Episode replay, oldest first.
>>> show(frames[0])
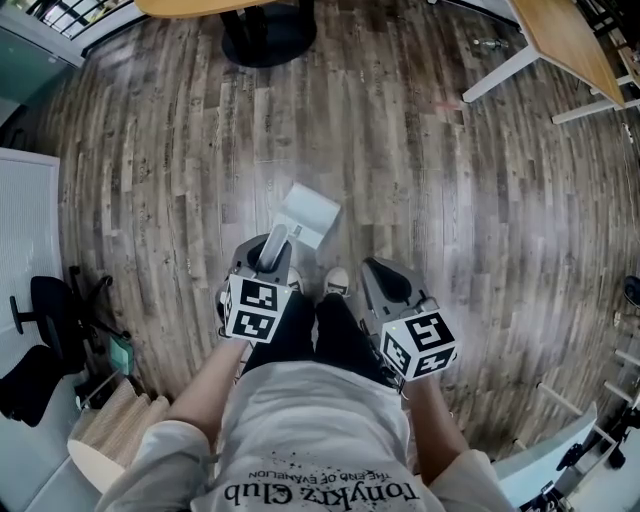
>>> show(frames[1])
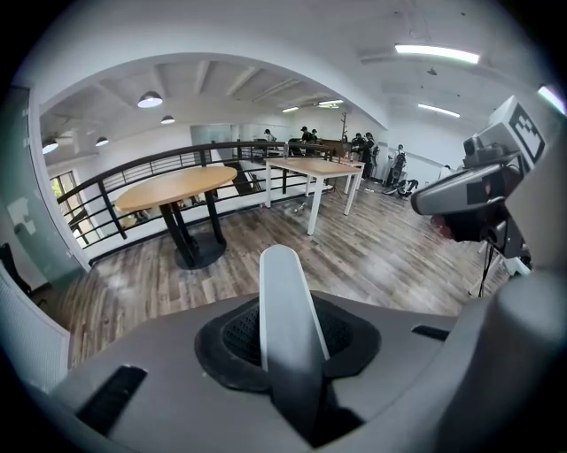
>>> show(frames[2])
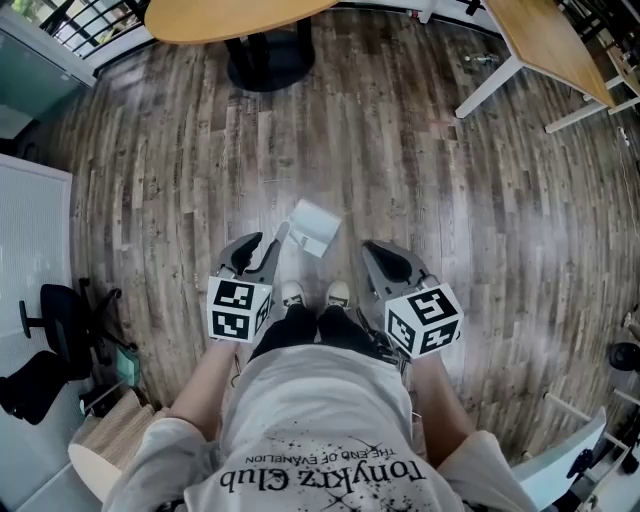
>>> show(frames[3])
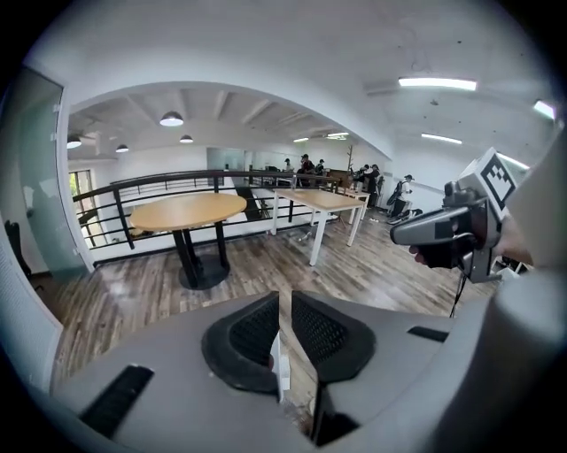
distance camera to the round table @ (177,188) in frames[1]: 0.66 meters
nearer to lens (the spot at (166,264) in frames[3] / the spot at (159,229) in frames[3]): the spot at (159,229) in frames[3]
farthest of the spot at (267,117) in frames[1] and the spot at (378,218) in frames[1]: the spot at (267,117) in frames[1]
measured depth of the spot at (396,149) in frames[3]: 3.97 meters
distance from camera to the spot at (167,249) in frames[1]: 1.19 meters
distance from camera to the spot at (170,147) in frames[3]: 4.51 meters
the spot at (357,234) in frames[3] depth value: 2.54 meters
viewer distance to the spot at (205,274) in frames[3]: 1.23 meters
